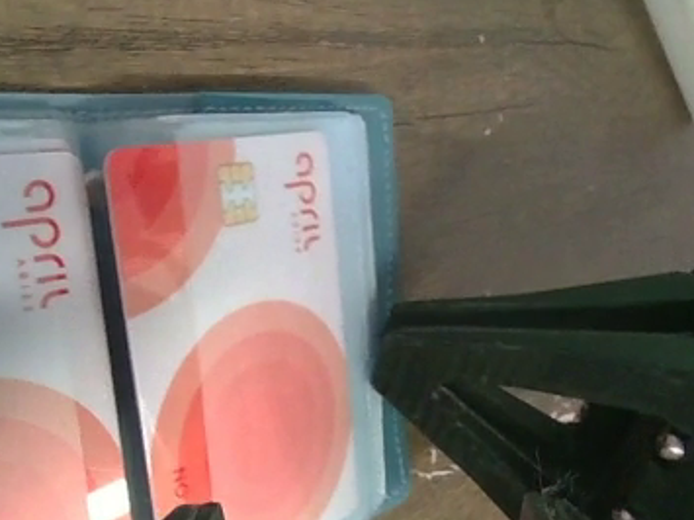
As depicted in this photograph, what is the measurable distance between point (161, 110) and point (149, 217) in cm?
2.9

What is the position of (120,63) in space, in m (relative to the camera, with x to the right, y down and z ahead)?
(-0.042, -0.036, 0.142)

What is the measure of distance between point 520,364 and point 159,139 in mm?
86

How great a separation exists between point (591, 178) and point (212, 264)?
0.619 feet

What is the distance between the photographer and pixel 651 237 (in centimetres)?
33.0

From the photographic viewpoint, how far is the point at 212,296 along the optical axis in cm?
13.9

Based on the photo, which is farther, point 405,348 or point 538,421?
point 538,421

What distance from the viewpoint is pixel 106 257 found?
12.3 centimetres

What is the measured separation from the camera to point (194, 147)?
0.443 ft

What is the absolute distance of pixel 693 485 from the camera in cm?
15.1

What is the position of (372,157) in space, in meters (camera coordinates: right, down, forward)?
(0.006, -0.024, 0.180)

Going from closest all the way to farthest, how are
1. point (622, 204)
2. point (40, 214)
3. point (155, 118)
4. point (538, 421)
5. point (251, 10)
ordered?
point (40, 214) < point (155, 118) < point (251, 10) < point (538, 421) < point (622, 204)

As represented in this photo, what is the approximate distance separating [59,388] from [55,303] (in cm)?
1.3

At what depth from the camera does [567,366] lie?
157mm

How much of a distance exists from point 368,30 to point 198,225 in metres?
0.082

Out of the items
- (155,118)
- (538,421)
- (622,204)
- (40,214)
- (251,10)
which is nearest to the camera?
(40,214)

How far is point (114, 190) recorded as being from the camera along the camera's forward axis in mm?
124

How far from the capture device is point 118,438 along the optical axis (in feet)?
0.413

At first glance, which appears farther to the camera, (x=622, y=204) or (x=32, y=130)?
(x=622, y=204)

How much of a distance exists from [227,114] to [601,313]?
0.319 ft

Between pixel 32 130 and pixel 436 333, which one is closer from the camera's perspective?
pixel 32 130

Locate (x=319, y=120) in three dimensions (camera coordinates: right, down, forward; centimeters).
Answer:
(-0.6, -2.9, 16.2)

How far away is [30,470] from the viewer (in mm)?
115
